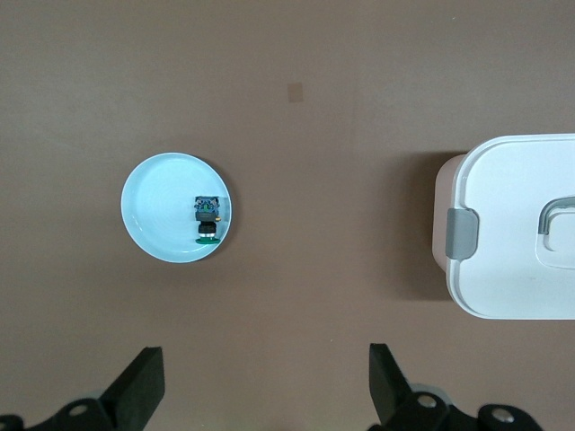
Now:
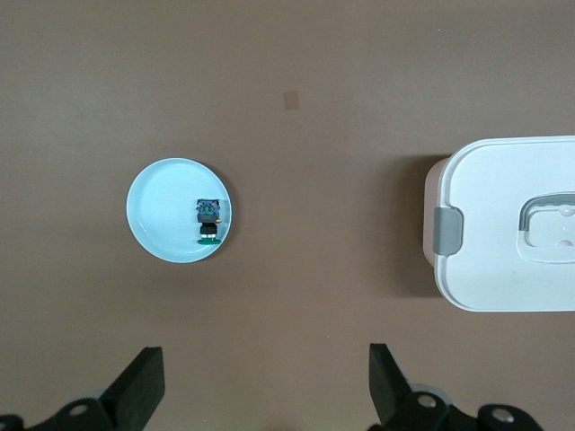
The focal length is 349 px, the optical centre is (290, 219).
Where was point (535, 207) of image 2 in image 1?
[556, 209]
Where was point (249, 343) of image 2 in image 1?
[249, 346]
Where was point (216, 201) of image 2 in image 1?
[216, 198]
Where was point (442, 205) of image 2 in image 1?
[456, 206]
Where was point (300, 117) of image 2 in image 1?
[305, 110]
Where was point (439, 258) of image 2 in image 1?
[452, 262]
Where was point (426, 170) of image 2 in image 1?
[437, 167]
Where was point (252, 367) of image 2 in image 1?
[252, 370]
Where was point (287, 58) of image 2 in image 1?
[292, 47]
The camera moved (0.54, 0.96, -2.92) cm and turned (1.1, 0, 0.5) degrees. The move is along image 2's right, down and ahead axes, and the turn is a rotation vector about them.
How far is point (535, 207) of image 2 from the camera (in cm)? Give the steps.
Same point in image 1: (556, 209)
Lens distortion: small
Corrected for the turn = (556, 209) rotated by (-1.1, 0, -0.5) degrees = (556, 213)
Disparity in x = 556 - 535 = 21 px
Pixels from centre = 556 - 290 = 266 px
Depth = (focal length * move right - pixels from centre * move ahead) / disparity = (349 * 0.54 - 266 * (-2.92)) / 21 = (188.46 - (-776.72)) / 21 = 965.18 / 21 = 46.0 cm
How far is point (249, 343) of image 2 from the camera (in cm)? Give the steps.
Same point in image 1: (249, 346)
Lens distortion: small
Corrected for the turn = (249, 346) rotated by (-1.1, 0, -0.5) degrees = (250, 354)
Disparity in y = 354 - 343 = 11 px
Pixels from centre = 354 - 219 = 135 px
Depth = (focal length * move down - pixels from centre * move ahead) / disparity = (349 * 0.96 - 135 * (-2.92)) / 11 = (335.04 - (-394.2)) / 11 = 729.24 / 11 = 66.3 cm
